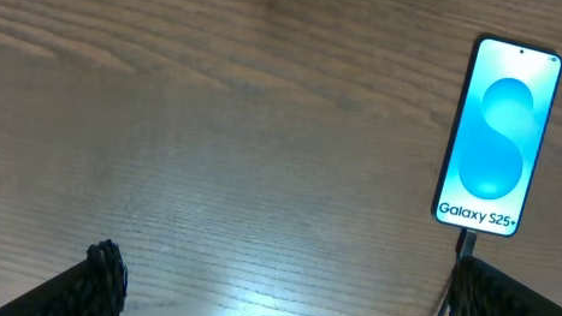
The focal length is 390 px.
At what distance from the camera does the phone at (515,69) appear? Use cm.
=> 31.6 cm
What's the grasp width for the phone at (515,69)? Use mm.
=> 75 mm
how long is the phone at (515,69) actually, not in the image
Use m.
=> 0.158 m
